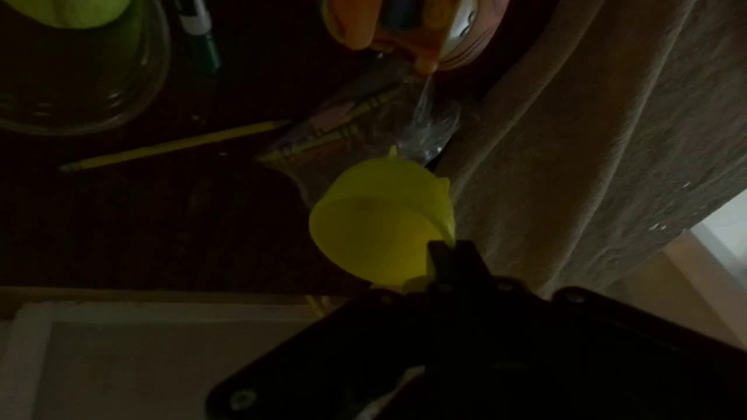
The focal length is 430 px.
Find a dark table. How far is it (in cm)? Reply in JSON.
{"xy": [205, 234], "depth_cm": 41.5}
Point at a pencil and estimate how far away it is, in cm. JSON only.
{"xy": [174, 145], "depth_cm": 33.1}
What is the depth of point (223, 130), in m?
0.332
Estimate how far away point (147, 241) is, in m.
0.402
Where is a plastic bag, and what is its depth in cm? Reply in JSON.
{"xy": [373, 125], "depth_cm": 34.8}
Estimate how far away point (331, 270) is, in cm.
52.2
